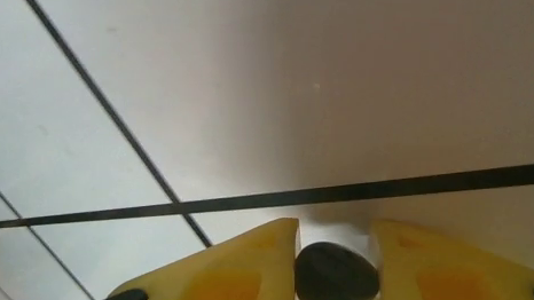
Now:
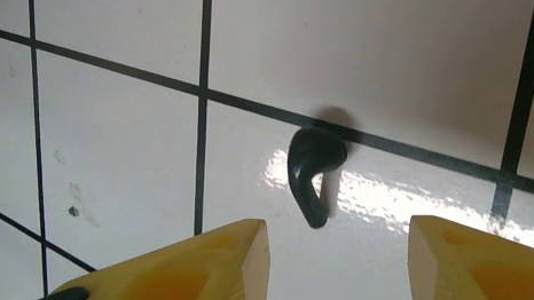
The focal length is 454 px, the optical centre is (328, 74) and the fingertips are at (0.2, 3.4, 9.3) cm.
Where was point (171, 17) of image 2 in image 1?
[93, 144]
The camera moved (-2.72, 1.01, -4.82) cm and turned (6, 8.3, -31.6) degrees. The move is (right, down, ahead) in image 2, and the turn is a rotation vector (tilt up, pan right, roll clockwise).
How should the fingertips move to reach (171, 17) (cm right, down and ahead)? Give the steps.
In image 1: (93, 144)
Lens distortion: small
Corrected for the turn = (93, 144) rotated by (-6, -8.3, 31.6) degrees = (-12, 33)
Shift in x = -12 − 171 = -183 px
Pixels from centre = -12 − 328 = -340 px
Depth = (focal length × move right − pixels from centre × move ahead) / shift = (454 × (-2.72) − (-340) × (-4.82)) / (-183) = (-1234.88 − 1638.8) / (-183) = -2873.68 / (-183) = 15.7 cm
Right of the camera = (x − centre x) × depth / focal length = (171 − 328) × 15.7 / 454 = -5.4 cm
Down from the camera = (y − centre y) × depth / focal length = (17 − 74) × 15.7 / 454 = -2.0 cm
Offset = (right, down, depth) − fingertips = (-5.4, -2.0, 15.7) − (0.2, 3.4, 9.3) = (-5.6, -5.4, 6.4) cm
Between the fingers? no
